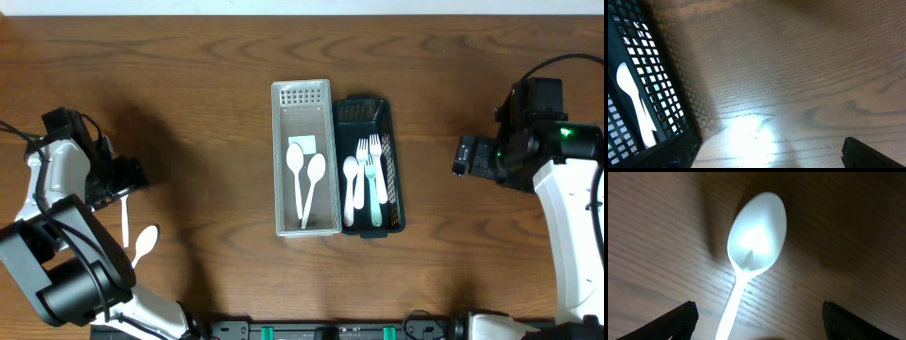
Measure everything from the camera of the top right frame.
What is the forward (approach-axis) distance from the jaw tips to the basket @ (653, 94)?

10.3 centimetres

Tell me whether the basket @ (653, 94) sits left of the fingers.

Yes

